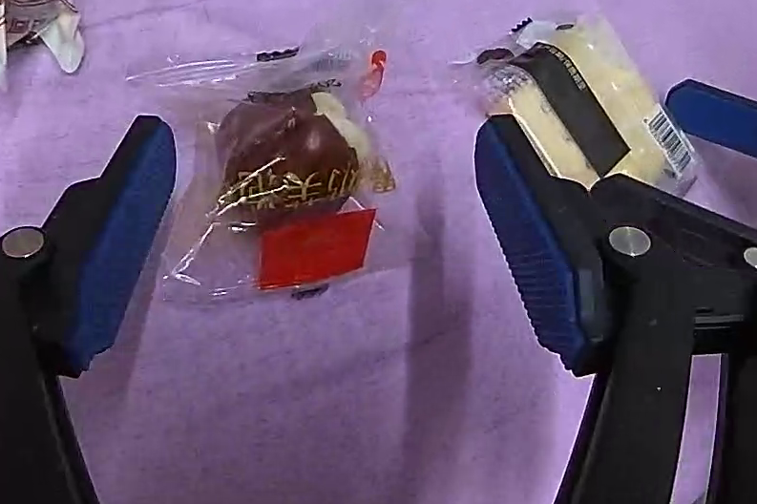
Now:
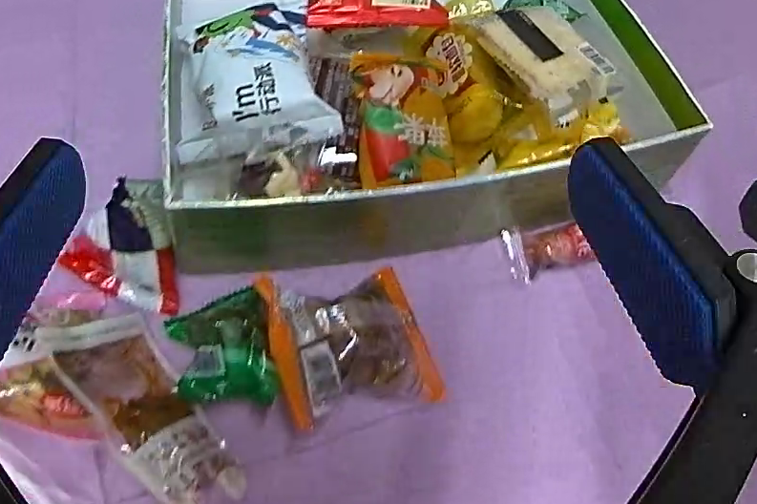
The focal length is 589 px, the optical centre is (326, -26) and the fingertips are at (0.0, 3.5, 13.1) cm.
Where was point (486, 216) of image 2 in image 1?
out of view
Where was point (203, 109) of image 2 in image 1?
out of view
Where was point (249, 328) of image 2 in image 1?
out of view
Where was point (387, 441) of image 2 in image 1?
[284, 6]
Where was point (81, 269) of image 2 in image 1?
out of view
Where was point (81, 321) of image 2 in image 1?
out of view
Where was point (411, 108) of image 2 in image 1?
out of view
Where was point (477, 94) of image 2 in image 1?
out of view
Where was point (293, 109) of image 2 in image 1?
out of view
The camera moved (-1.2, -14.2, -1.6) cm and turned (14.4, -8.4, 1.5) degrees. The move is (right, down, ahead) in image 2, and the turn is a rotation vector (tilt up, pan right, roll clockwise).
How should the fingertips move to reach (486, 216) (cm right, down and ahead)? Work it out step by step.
Match in image 1: out of view, so can't triangulate
Depth by eye ≈ 25.5 cm
Right of the camera ≈ 7.6 cm
Down from the camera ≈ 11.4 cm
From the fingertips = (right, down, depth) - fingertips = (7.6, 11.4, 25.5) - (0.0, 3.5, 13.1) = (7.6, 7.9, 12.4) cm
Between the fingers? no
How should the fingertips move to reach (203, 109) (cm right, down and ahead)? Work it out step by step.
Match in image 1: out of view, so can't triangulate
Depth by eye ≈ 27.6 cm
Right of the camera ≈ -6.0 cm
Down from the camera ≈ 6.5 cm
From the fingertips = (right, down, depth) - fingertips = (-6.0, 6.5, 27.6) - (0.0, 3.5, 13.1) = (-6.0, 3.0, 14.5) cm
Between the fingers? no
